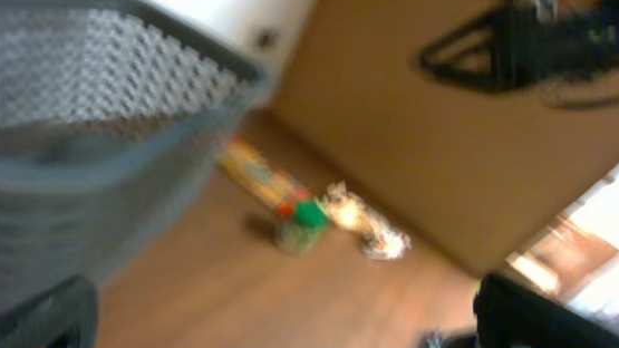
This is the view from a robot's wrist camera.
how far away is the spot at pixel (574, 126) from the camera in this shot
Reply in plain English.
The depth at the spot at pixel (574, 126) is 79.5 cm.
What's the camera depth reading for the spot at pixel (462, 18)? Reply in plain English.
Judging by eye, the spot at pixel (462, 18) is 86.4 cm from the camera.
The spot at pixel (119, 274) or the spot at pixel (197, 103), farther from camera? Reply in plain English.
Ranking the spot at pixel (119, 274) and the spot at pixel (197, 103) by depth, the farther comes out as the spot at pixel (197, 103).
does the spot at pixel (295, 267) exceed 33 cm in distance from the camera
yep
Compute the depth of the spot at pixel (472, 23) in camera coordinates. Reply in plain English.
The spot at pixel (472, 23) is at a depth of 29.8 cm.
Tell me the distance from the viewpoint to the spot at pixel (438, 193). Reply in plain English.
From where the picture was taken, the spot at pixel (438, 193) is about 97.9 cm away.
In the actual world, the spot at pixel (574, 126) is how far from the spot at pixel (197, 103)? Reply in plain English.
The 3D distance between the spot at pixel (574, 126) and the spot at pixel (197, 103) comes to 79.0 cm.
